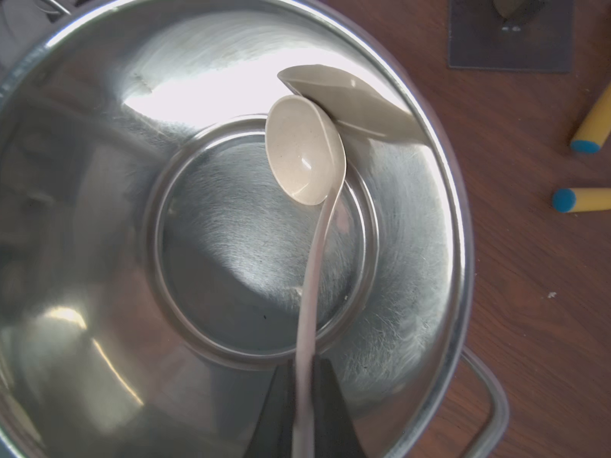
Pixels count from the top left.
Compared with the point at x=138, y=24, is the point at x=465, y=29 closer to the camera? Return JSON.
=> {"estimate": false}
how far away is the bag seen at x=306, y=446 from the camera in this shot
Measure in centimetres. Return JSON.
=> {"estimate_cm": null}
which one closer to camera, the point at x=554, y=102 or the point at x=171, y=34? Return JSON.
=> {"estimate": "point at x=171, y=34"}
